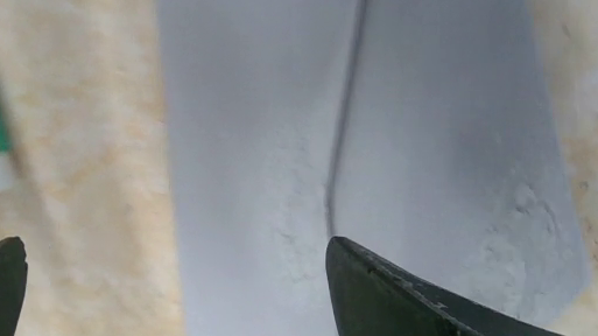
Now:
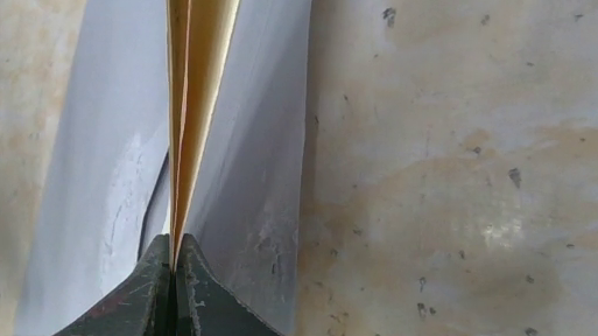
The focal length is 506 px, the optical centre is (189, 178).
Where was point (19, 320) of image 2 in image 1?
[187, 321]
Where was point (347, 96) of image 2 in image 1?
[567, 26]
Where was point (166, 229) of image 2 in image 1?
[356, 204]
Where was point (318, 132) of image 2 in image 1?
[534, 71]
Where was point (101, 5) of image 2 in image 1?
out of view
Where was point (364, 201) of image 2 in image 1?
out of view
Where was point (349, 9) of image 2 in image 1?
out of view
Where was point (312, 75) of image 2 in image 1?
[511, 13]
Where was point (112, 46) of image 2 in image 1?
[208, 33]
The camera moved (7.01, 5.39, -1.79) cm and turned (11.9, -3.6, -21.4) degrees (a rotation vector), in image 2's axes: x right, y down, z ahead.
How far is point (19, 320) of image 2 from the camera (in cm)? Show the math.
Match in image 1: (187, 321)
Lens distortion: small
With the camera's turn undone = (187, 321) rotated by (-11.9, 3.6, 21.4) degrees = (142, 435)
Disparity in x = 142 - 19 = 123 px
Pixels from centre = 142 - 189 = -47 px
Depth = (focal length * move right - pixels from centre * move ahead) / disparity = (506 * 7.01 - (-47) * (-1.79)) / 123 = (3547.06 - 84.13) / 123 = 3462.93 / 123 = 28.2 cm
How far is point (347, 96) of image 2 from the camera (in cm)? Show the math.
Match in image 1: (567, 26)
Lens distortion: too large to triangulate
Estimated depth ≈ 15.3 cm
